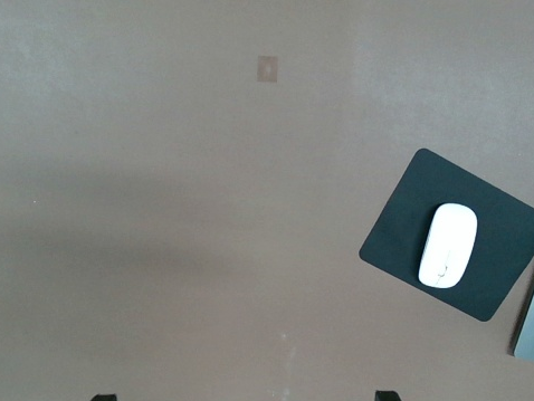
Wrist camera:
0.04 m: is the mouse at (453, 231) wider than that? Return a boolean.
true
